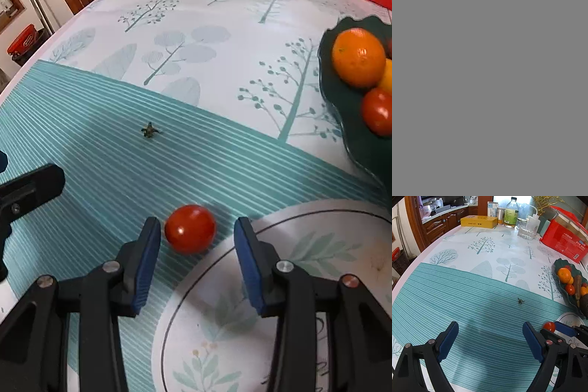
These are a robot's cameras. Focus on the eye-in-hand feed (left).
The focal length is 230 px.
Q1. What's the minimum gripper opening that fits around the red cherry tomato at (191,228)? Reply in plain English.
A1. To fit around the red cherry tomato at (191,228), the fingers should spread 2.8 cm.

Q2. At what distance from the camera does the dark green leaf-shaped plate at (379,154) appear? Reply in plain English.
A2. The range from the camera to the dark green leaf-shaped plate at (379,154) is 11.4 cm.

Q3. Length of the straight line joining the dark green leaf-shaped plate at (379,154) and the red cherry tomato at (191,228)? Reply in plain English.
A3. The 3D distance between the dark green leaf-shaped plate at (379,154) and the red cherry tomato at (191,228) comes to 12.8 cm.

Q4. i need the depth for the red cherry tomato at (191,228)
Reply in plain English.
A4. The estimated depth of the red cherry tomato at (191,228) from the camera is 11.1 cm.

